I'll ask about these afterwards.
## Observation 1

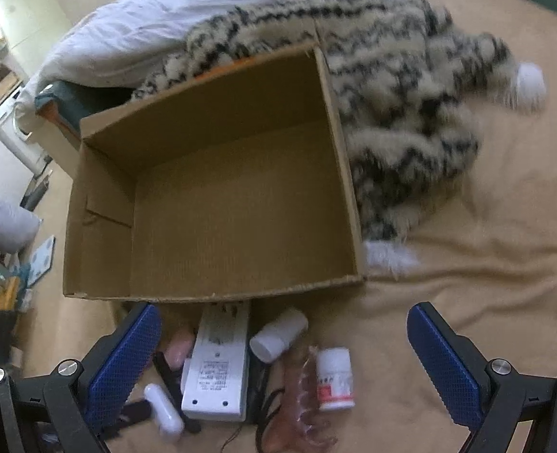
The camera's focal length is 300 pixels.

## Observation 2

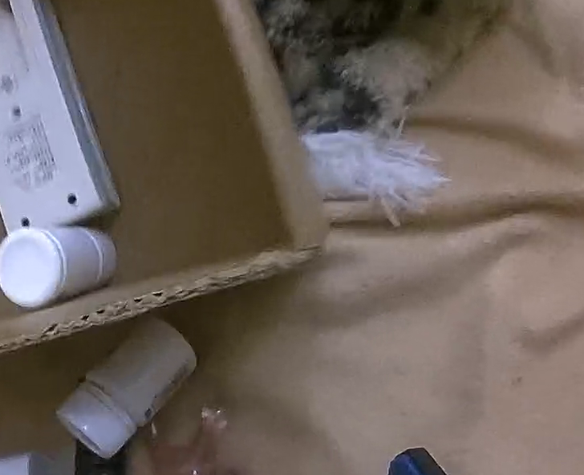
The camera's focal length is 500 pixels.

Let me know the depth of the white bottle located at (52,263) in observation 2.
Approx. 5.6 inches.

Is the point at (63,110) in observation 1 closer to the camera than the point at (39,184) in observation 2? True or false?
False.

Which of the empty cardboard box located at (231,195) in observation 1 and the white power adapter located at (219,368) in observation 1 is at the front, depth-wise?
The white power adapter.

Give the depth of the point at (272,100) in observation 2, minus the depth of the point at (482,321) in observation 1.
-4.2 inches.

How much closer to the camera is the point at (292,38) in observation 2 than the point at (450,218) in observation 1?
3.1 inches.

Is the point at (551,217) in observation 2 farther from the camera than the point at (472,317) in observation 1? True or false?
False.

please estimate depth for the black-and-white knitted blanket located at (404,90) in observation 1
Approx. 10.1 inches.

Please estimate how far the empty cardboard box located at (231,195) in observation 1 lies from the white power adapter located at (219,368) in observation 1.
Approx. 7.1 inches.

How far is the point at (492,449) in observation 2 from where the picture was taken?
Approx. 5.7 inches.

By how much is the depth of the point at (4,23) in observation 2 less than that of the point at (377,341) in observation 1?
1.7 inches.

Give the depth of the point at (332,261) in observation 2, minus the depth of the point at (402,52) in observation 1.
-5.2 inches.

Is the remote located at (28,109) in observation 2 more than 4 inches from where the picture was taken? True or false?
True.

